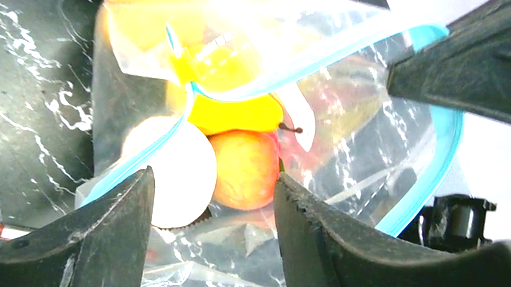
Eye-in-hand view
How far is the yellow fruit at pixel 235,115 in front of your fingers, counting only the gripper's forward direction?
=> 97 mm
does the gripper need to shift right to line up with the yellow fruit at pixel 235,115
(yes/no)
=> Yes
